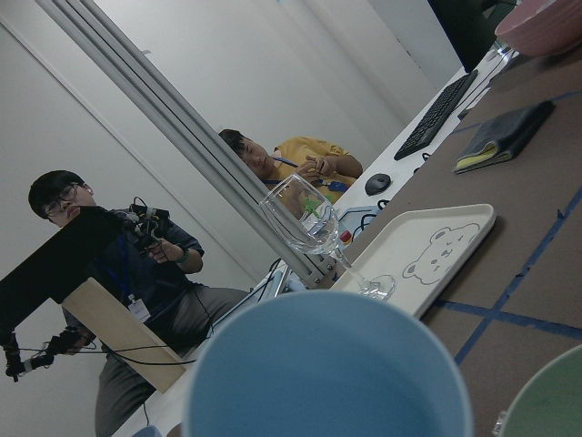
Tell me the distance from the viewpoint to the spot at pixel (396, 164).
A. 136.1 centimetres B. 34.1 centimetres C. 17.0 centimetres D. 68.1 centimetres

A.

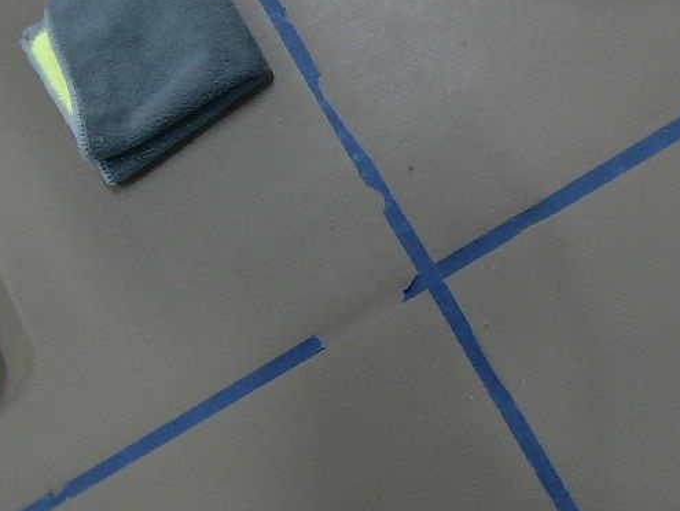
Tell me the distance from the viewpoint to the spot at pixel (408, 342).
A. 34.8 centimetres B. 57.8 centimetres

A.

